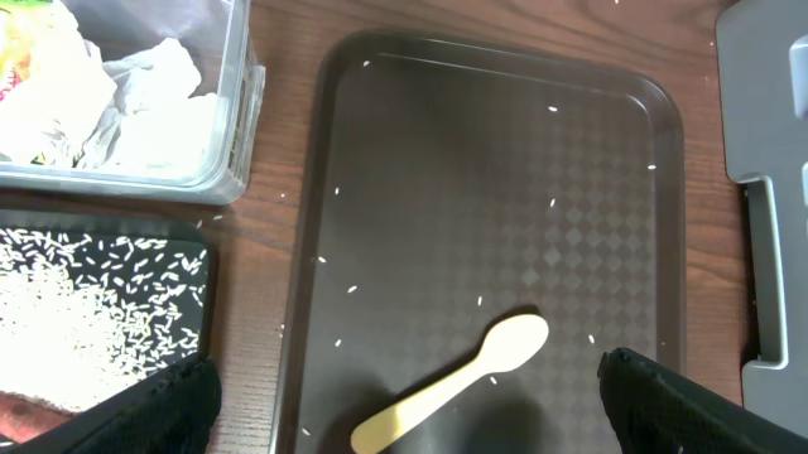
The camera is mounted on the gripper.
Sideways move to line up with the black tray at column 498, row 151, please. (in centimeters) 7.2 centimeters right.
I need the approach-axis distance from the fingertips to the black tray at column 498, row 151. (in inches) About 9.8 inches.
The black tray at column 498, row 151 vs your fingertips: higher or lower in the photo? Higher.
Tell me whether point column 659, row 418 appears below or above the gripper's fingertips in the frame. Below.
